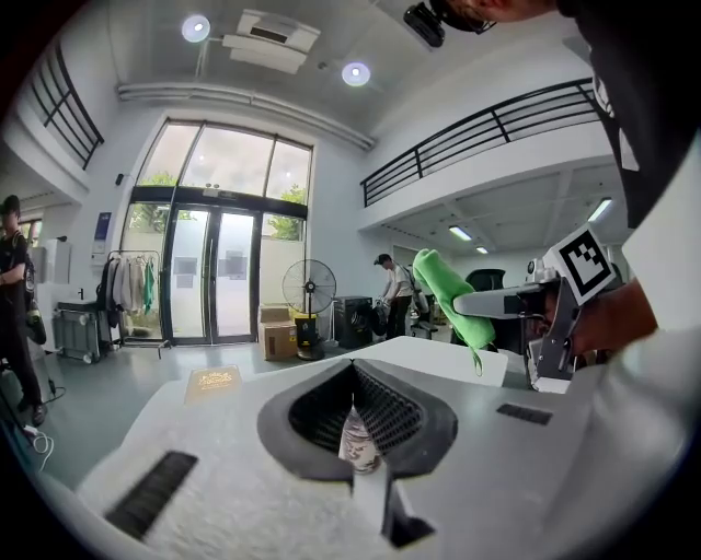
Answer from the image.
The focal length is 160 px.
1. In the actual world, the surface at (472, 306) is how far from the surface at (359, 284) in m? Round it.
Around 3.7 metres
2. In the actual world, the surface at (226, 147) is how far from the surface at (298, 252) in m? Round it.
Around 2.8 metres
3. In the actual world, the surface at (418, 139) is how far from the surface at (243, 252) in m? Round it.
Around 4.1 metres
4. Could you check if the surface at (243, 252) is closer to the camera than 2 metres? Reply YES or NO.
NO
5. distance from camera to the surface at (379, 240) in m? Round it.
Around 4.3 metres
